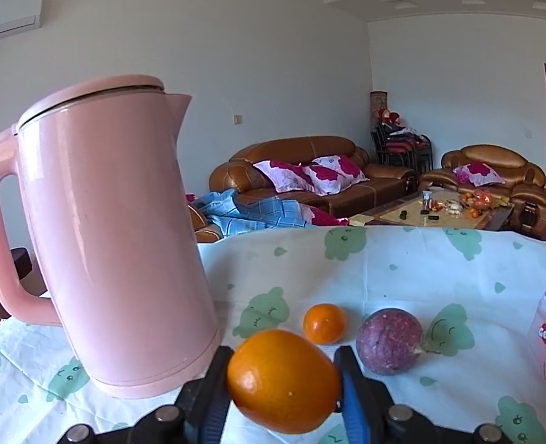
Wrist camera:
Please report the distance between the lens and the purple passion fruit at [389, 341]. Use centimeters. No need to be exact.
19
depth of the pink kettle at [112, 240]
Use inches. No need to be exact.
7
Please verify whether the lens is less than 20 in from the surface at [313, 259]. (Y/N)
Y
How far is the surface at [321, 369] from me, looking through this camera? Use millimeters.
90
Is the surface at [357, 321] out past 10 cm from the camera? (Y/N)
Y
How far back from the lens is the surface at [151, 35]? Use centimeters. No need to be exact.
210
